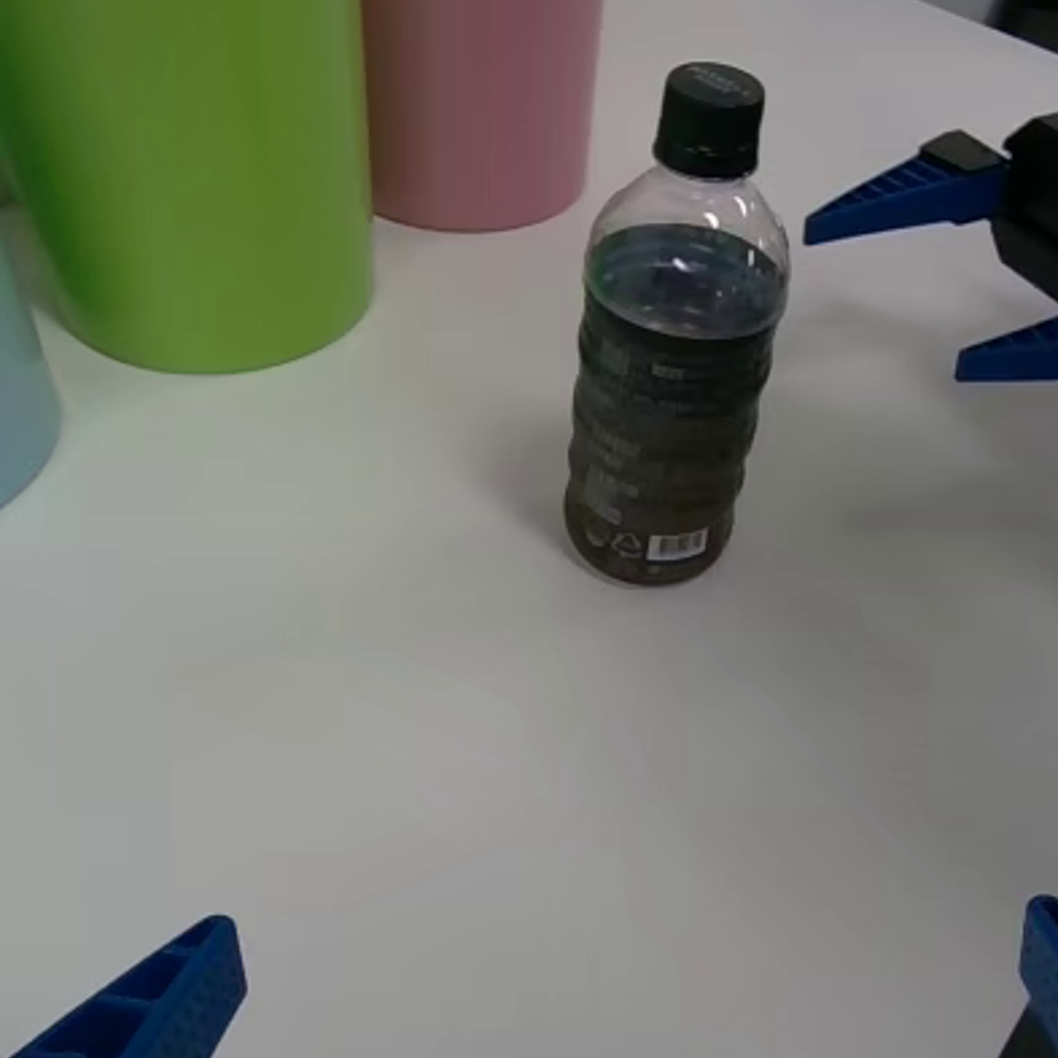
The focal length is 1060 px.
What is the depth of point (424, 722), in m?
0.362
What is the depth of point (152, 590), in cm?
38.7
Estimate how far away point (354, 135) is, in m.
0.451
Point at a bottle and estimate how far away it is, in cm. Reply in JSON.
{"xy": [685, 289], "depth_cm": 32.2}
